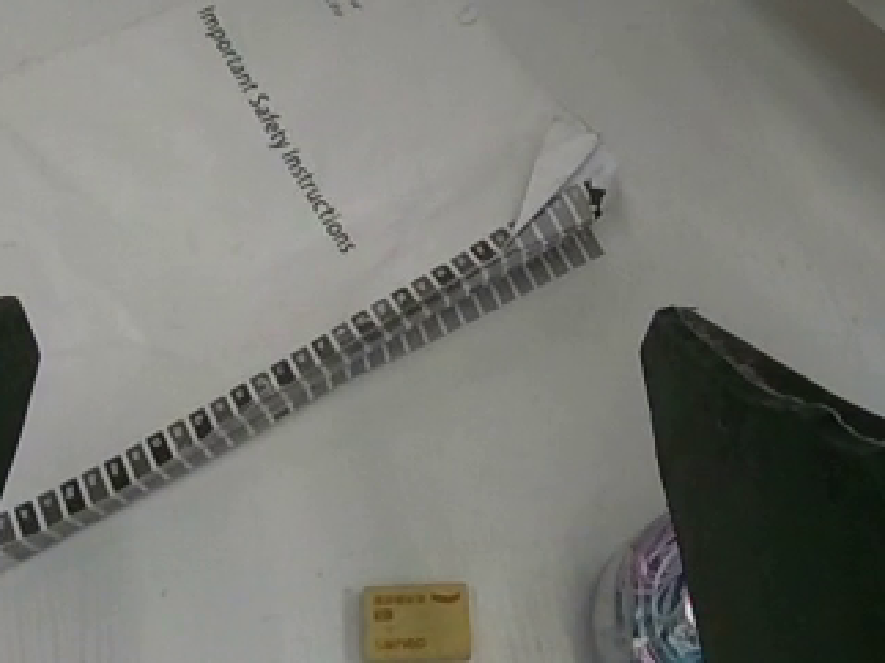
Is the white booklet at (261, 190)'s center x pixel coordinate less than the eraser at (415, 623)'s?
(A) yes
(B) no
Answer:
(A)
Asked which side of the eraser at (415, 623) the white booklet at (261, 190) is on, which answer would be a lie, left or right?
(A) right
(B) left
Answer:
(A)
